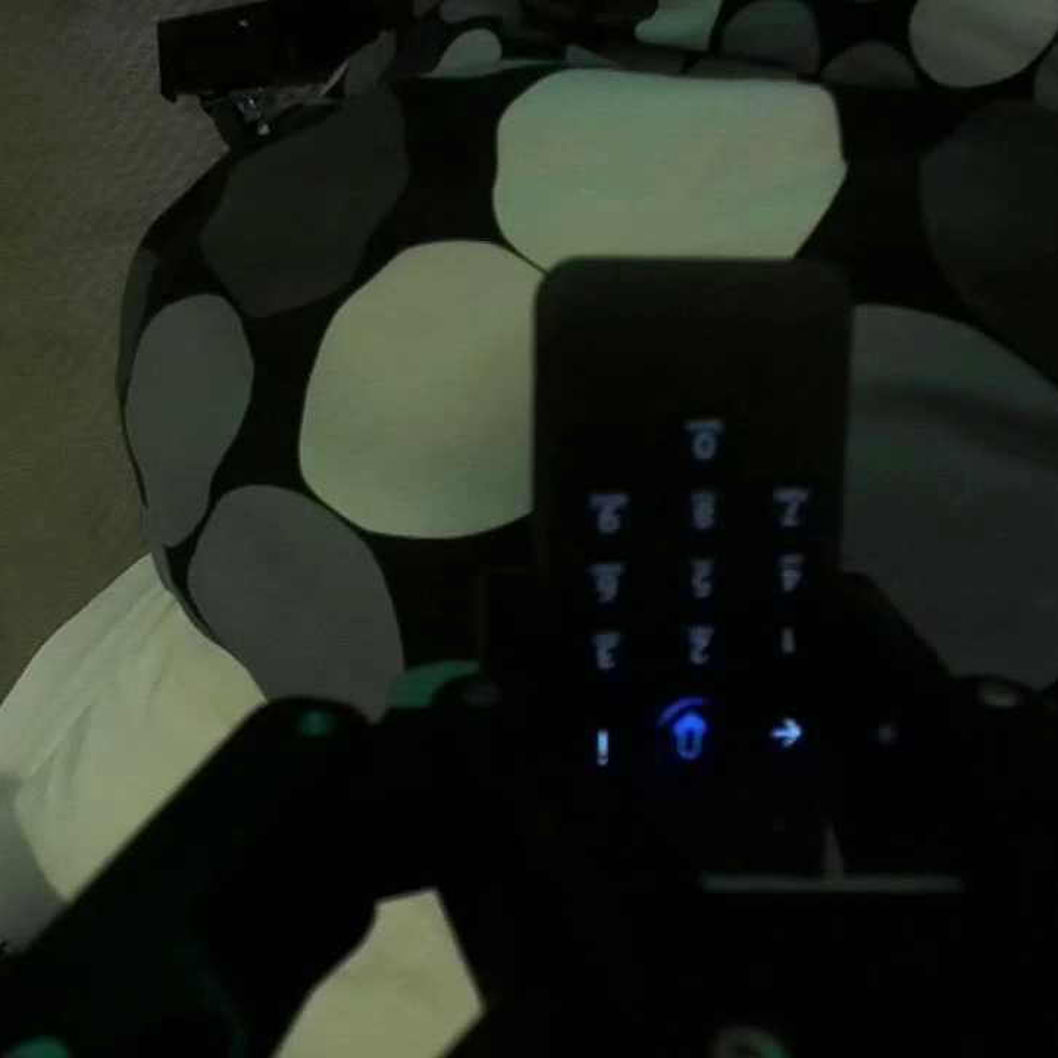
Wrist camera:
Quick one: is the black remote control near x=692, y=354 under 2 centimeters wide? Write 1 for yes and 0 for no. 0
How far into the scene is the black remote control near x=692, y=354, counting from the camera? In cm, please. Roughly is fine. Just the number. 15
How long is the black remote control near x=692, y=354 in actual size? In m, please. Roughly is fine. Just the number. 0.07
